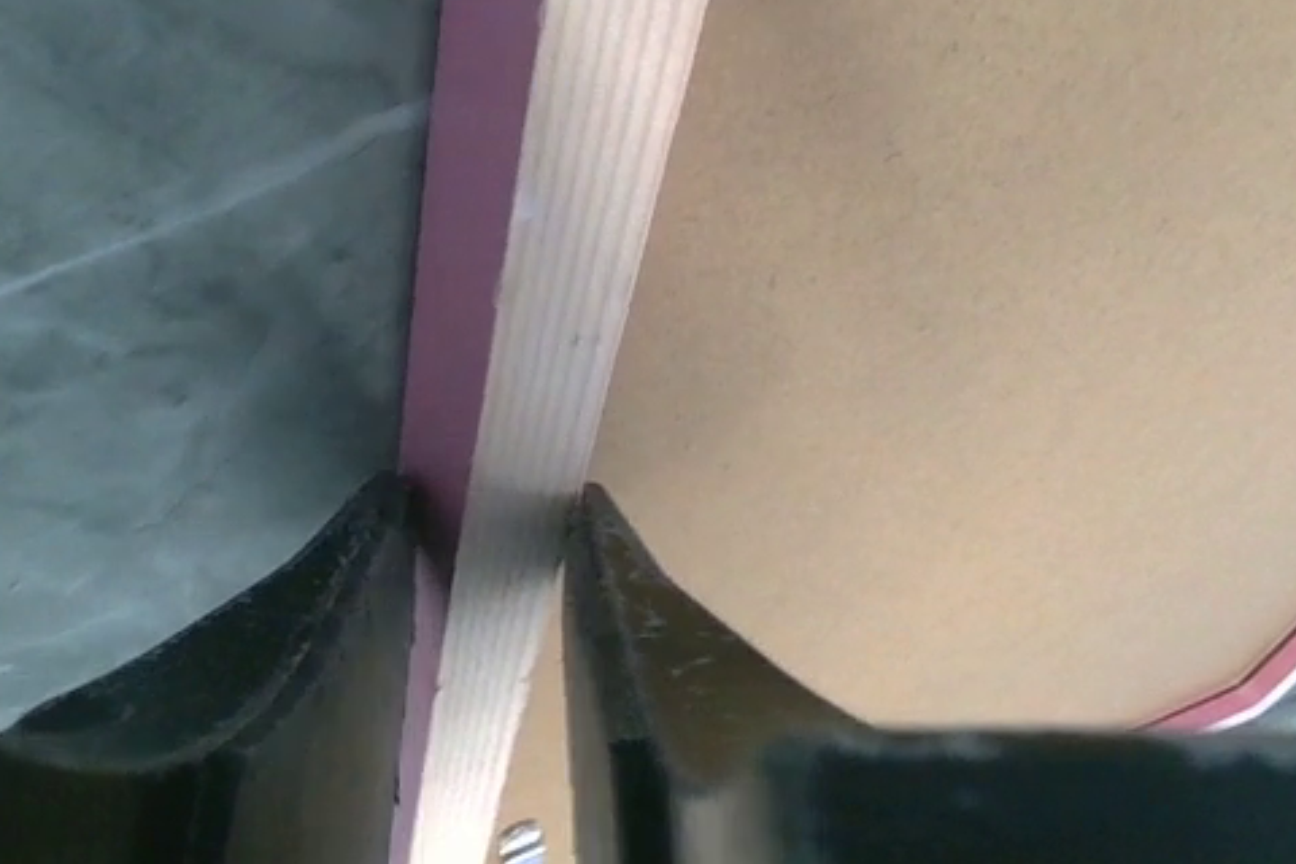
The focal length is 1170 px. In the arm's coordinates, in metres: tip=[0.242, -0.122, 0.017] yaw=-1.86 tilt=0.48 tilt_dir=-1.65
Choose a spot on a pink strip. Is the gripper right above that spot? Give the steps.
Pink strip: pixel (444, 398)
Going straight down, the gripper lands at: (491, 495)
Error right in the picture ≈ -0.005 m
Error up in the picture ≈ 0.021 m
Picture right, in the arm's axes = (cos(yaw), sin(yaw)) = (cos(-1.86), sin(-1.86)) = (-0.285, -0.958)
Picture up, in the arm's axes = (-sin(yaw), cos(yaw)) = (0.958, -0.285)
Move = error right · picture right + error up · picture up = -0.005 · (-0.285, -0.958) + 0.021 · (0.958, -0.285) = (0.022, -0.001) m
Target = tip + move = (0.242, -0.122) + (0.022, -0.001) = (0.264, -0.123) m
Distance to move = √(0.022² + (-0.001)²) = 0.022 m
Lined up (within 0.02 m)? 0.022 ≥ 0.02, so no
